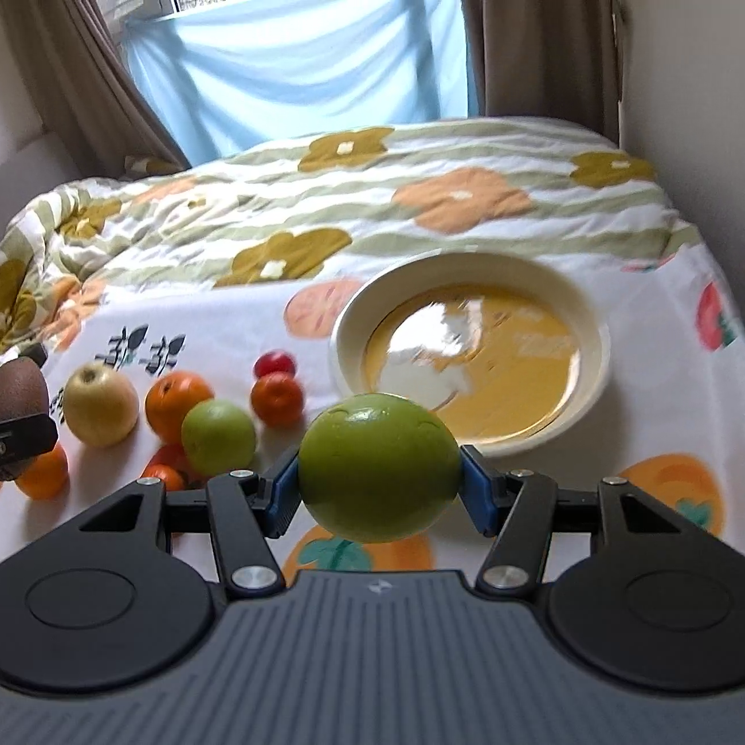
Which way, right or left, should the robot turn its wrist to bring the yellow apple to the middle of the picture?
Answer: left
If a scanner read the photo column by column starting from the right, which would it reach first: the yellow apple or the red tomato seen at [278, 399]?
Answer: the red tomato
